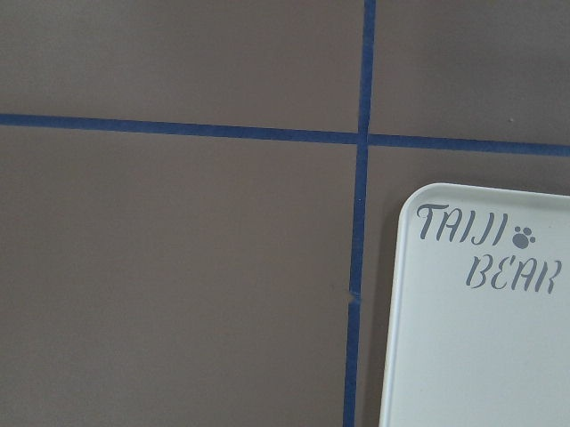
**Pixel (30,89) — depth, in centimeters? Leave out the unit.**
35

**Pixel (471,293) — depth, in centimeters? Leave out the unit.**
35

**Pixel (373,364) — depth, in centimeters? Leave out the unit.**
35

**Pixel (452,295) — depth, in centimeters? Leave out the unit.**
35

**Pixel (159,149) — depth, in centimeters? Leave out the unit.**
35

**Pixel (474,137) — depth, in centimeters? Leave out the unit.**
36

